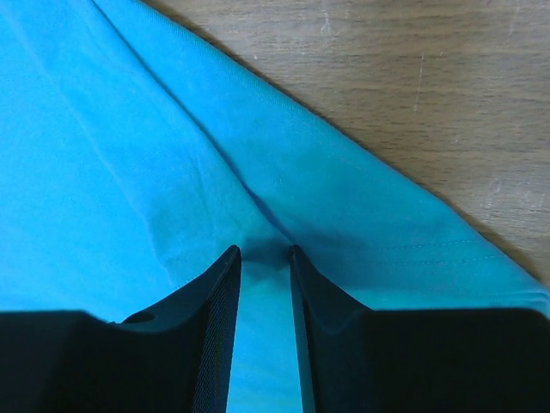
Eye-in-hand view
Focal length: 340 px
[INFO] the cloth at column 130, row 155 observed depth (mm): 155
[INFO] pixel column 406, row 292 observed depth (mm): 140
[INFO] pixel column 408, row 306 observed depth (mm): 142
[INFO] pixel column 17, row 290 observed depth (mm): 257
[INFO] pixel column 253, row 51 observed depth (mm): 124
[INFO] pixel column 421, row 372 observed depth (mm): 30
